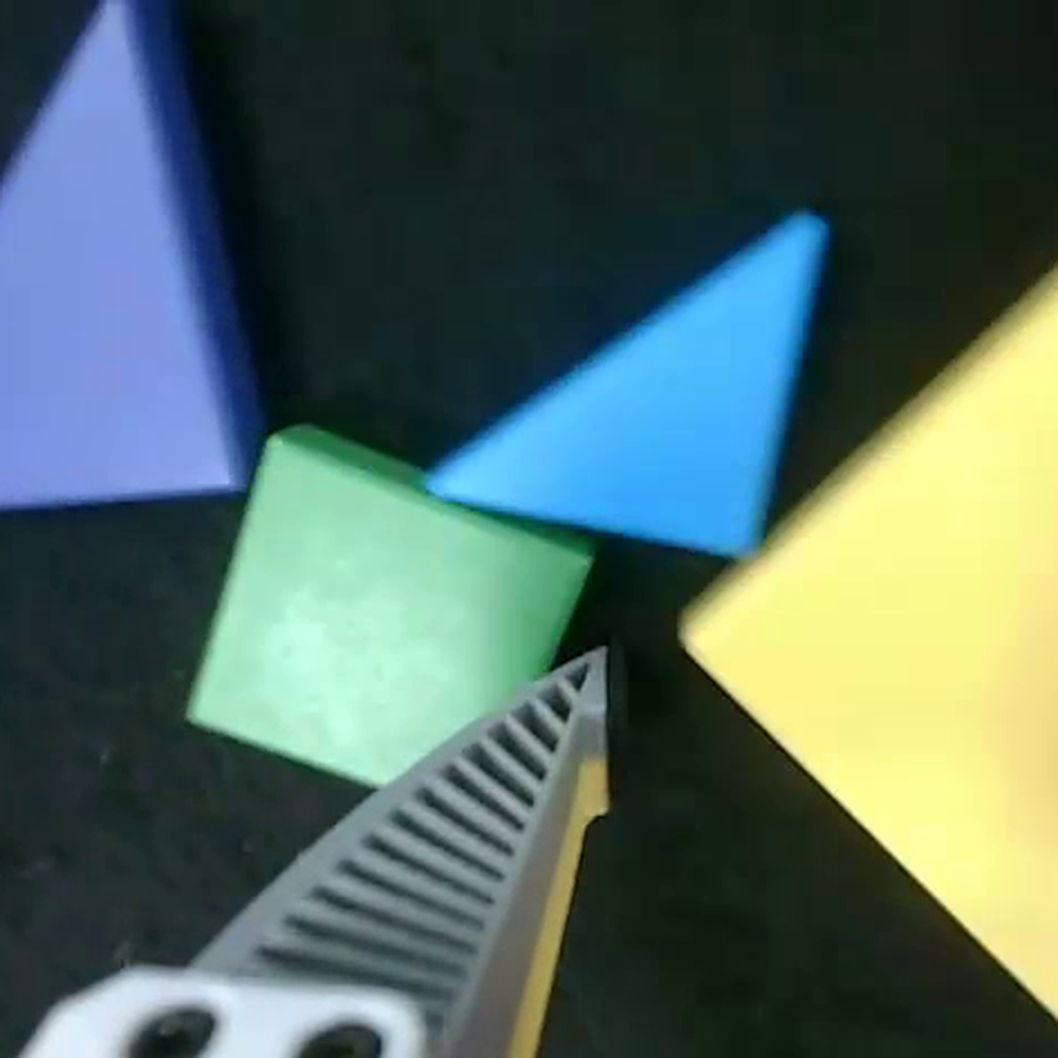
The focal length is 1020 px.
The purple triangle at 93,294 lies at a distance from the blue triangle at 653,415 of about 55 millimeters.
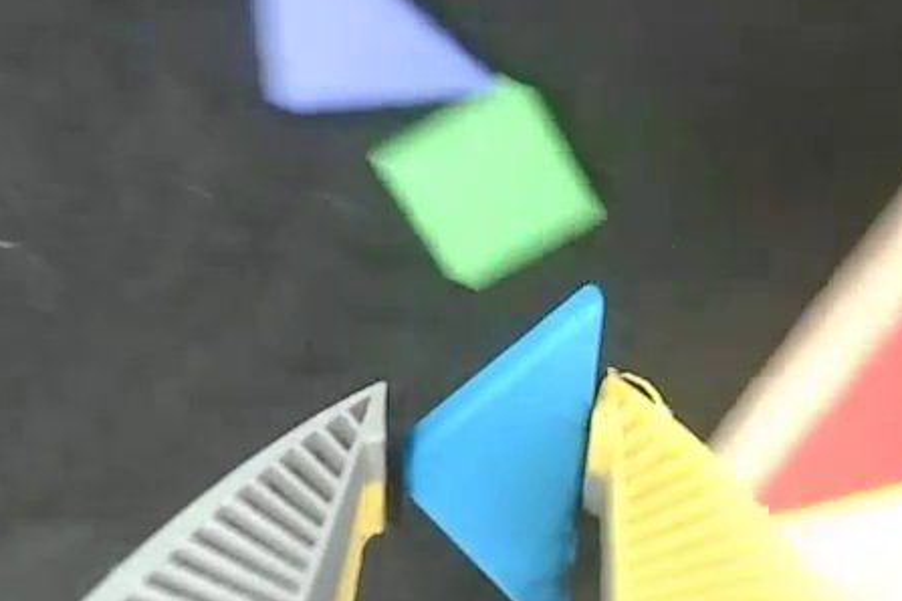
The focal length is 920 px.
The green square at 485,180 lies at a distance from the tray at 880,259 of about 95 millimeters.
